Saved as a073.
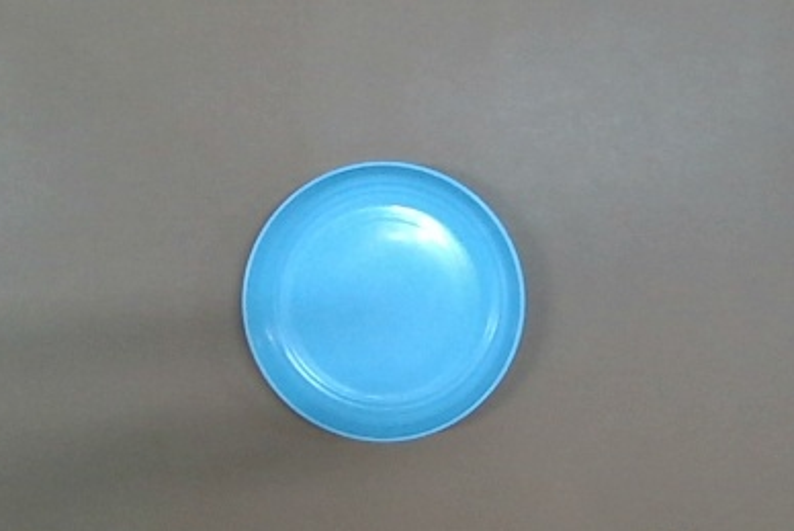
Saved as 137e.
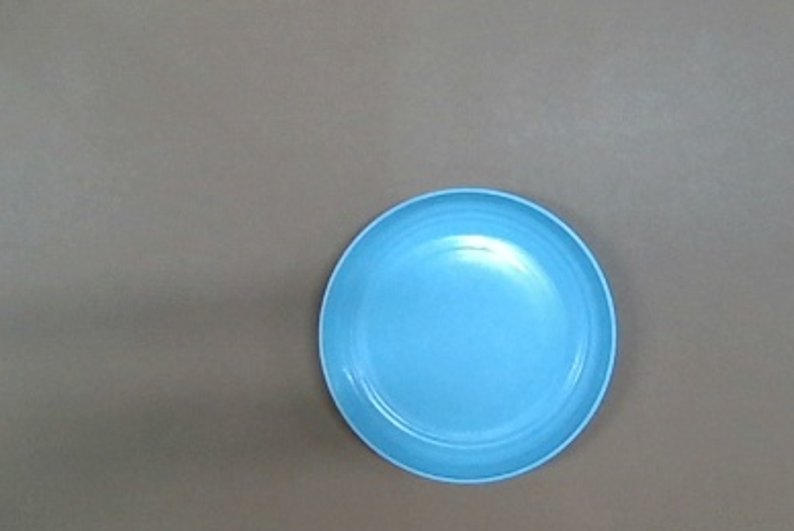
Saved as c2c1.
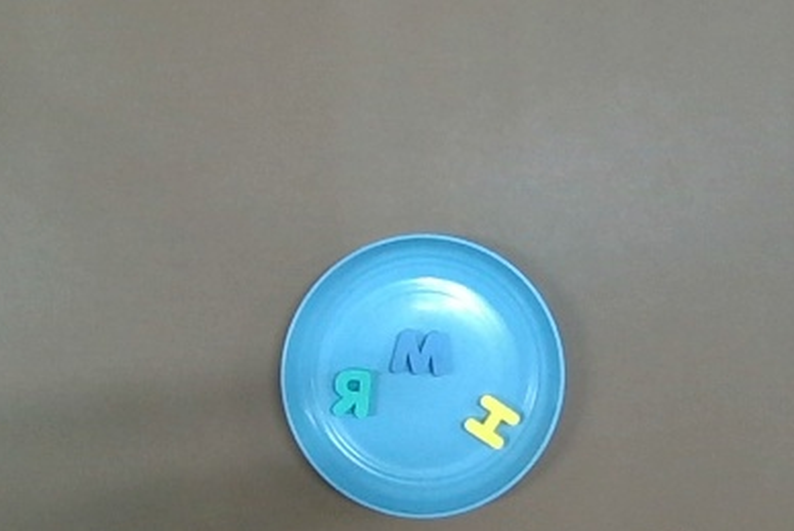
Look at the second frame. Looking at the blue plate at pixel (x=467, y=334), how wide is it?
My estimate is 199 mm.
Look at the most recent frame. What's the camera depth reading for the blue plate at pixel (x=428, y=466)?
The depth is 566 mm.
